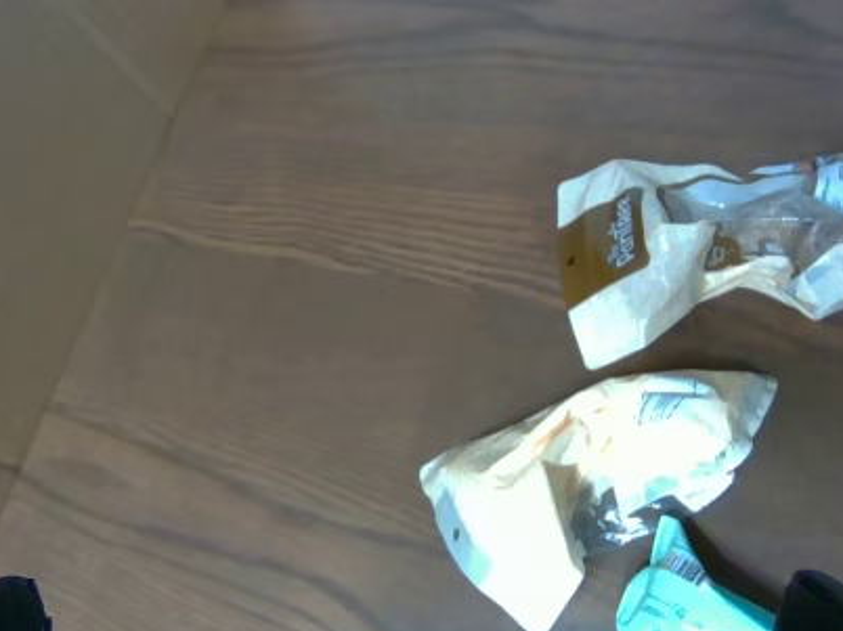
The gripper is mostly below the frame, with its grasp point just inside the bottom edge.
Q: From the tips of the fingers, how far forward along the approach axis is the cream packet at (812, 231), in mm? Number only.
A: 302
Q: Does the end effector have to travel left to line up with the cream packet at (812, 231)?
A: nope
